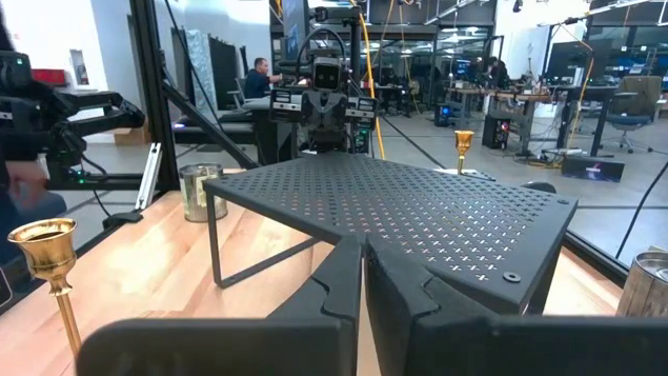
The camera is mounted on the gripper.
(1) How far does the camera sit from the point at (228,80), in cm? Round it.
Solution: 519 centimeters.
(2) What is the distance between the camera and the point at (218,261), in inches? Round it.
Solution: 16 inches.
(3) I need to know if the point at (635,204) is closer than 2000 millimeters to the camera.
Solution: No.
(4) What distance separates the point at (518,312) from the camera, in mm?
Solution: 179 millimeters.
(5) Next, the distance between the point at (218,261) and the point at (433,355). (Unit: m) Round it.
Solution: 0.39 meters.
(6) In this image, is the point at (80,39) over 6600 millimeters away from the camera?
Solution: No.
